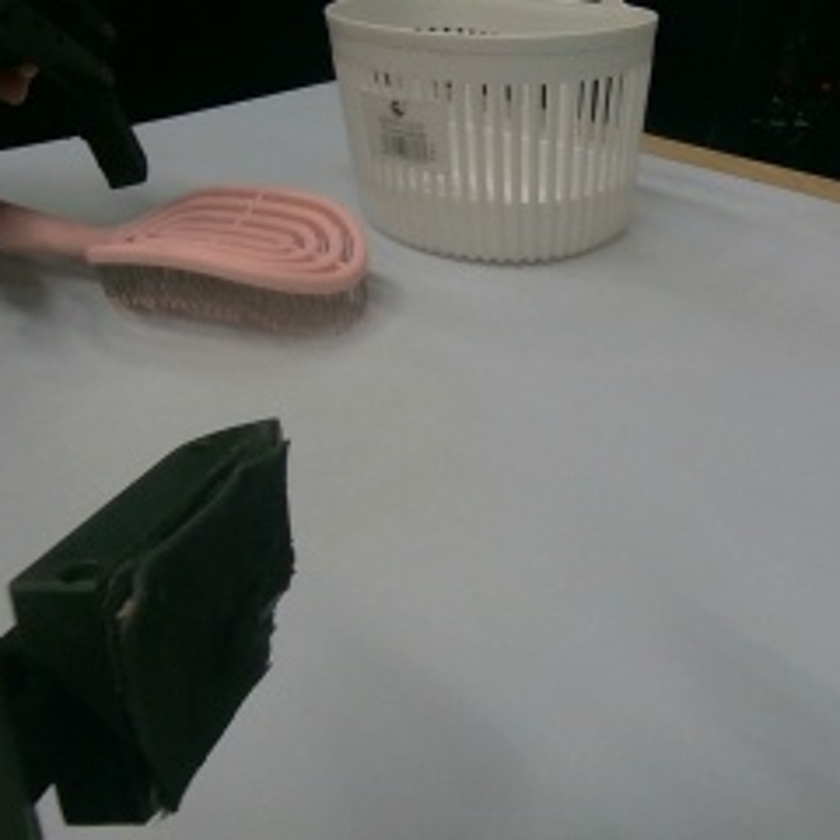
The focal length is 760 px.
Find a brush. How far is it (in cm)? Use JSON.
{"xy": [243, 246], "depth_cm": 30.5}
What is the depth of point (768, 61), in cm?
171.6
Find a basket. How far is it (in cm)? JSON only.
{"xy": [498, 131], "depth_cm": 31.9}
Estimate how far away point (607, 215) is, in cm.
36.5
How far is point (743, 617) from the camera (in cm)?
19.4
